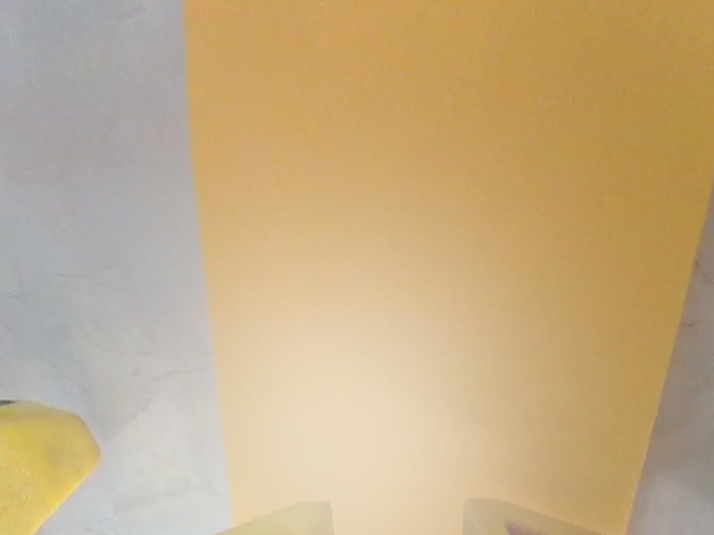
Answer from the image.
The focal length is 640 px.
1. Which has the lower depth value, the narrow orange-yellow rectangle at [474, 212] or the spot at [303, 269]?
The narrow orange-yellow rectangle at [474, 212].
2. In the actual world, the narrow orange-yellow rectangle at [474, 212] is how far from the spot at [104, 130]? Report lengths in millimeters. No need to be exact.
Approximately 106 mm.
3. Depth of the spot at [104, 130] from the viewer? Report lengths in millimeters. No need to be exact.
Approximately 165 mm.
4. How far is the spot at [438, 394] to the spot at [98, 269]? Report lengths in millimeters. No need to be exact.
Approximately 117 mm.
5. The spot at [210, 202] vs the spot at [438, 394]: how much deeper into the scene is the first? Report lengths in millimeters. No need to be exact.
Approximately 28 mm.
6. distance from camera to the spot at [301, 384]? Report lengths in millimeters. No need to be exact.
Approximately 144 mm.
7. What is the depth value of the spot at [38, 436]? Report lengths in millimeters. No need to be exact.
Approximately 177 mm.
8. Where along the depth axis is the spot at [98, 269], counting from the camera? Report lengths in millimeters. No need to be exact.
Approximately 189 mm.
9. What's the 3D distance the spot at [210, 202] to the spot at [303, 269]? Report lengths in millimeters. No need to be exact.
Approximately 30 mm.
